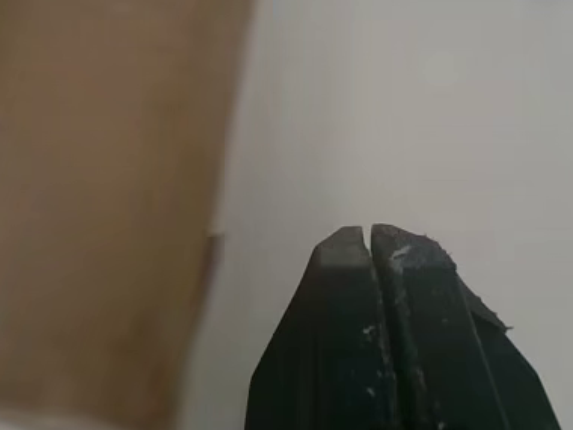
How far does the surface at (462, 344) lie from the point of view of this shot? 2.5 inches
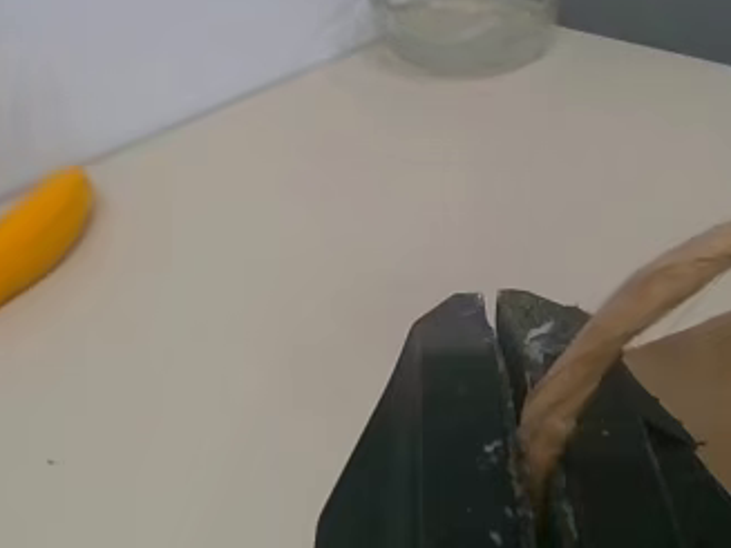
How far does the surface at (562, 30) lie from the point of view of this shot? 29.1 inches
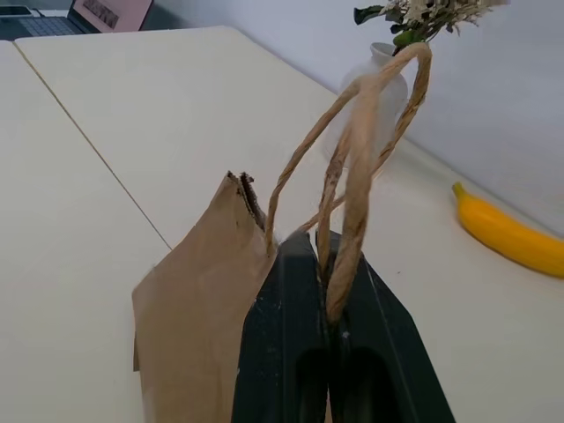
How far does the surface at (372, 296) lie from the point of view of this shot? 2.5 inches
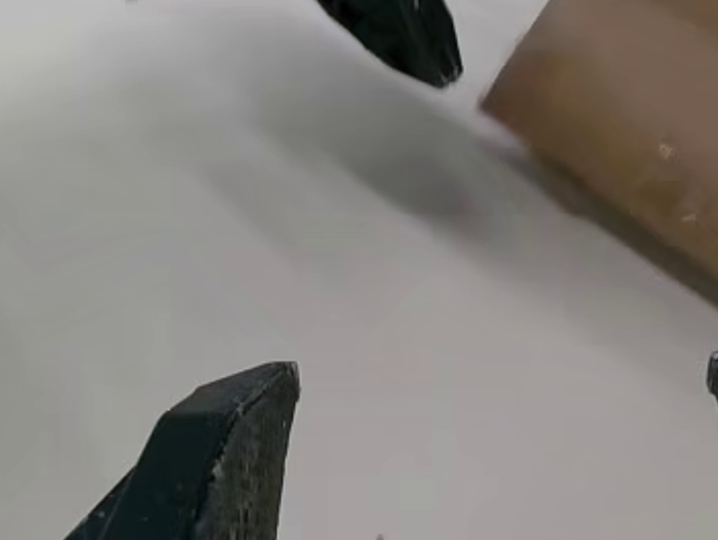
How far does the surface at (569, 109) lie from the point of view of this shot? 12.2 inches
